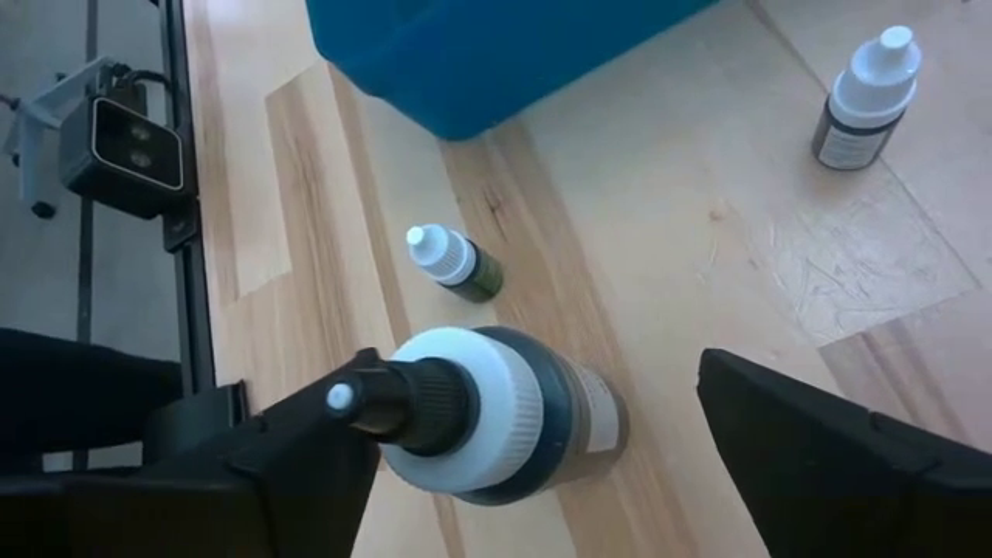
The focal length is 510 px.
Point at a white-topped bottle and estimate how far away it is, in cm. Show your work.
Location: (873, 92)
Edge pixels: (836, 79), (901, 115)
Apparent size = √((901 − 836)² + (115 − 79)²) = 74 px
Physical size ≈ 1.9 cm
Depth = focal length × physical size / apparent size = 510 × 1.9 / 74 = 13.1 cm
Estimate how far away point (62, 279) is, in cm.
182.5
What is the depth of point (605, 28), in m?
0.183
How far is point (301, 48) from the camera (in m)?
0.280
